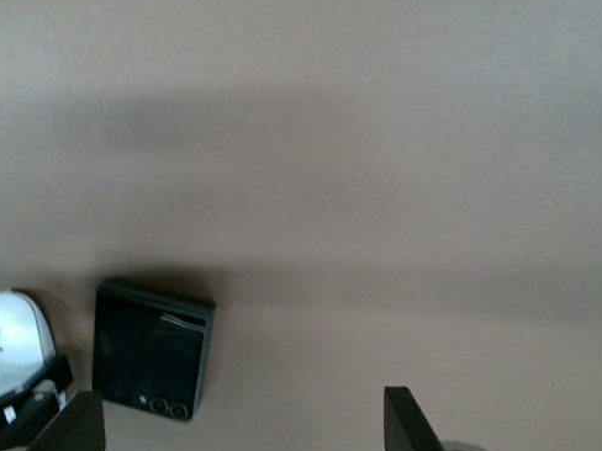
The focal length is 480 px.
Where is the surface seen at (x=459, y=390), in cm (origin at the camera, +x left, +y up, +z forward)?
(-9.3, -9.7, 28.4)

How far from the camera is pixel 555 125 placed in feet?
0.781

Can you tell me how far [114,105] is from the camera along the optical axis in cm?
26.1

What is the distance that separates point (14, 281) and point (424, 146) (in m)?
0.269

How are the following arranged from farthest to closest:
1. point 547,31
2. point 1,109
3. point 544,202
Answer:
point 1,109 → point 544,202 → point 547,31

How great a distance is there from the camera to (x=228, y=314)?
29.0 cm

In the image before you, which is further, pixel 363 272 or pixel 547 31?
pixel 363 272

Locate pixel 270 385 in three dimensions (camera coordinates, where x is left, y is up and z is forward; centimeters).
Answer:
(1.9, -10.1, 30.0)

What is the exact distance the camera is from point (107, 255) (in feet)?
0.947

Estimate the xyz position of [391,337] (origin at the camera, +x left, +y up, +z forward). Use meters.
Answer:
(-0.052, -0.065, 0.280)

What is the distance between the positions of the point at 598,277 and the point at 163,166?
0.242m

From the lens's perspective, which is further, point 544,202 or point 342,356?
point 342,356

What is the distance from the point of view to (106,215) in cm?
28.1

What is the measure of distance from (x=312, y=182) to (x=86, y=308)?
6.65 inches

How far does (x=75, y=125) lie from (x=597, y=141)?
27.6cm

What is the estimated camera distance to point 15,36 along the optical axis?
0.257 metres

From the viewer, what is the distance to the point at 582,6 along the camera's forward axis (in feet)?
0.731

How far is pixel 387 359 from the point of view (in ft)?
0.933

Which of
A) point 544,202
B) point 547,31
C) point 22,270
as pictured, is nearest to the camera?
point 547,31

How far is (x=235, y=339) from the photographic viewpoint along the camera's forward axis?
0.964 feet

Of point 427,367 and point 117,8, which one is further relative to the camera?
point 427,367

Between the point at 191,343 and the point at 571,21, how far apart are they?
0.843ft

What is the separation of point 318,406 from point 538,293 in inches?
5.67
